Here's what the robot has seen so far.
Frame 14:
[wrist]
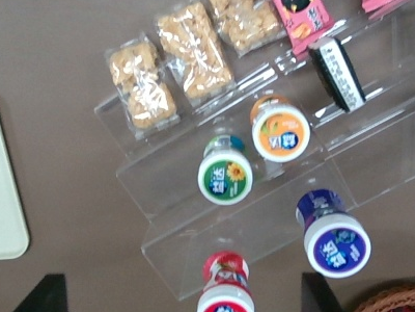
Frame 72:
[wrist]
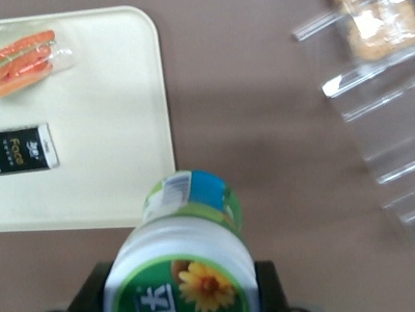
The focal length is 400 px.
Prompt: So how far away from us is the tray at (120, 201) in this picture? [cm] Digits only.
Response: 52.0

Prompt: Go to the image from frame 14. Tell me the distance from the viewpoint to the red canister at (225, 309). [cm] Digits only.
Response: 37.7

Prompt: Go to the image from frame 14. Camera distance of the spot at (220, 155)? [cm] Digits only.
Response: 40.0

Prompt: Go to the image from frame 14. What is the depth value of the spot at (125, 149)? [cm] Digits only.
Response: 57.8

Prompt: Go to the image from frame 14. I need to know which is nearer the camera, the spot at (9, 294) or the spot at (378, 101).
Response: spot at (378, 101)

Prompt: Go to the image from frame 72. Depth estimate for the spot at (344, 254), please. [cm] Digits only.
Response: 51.4

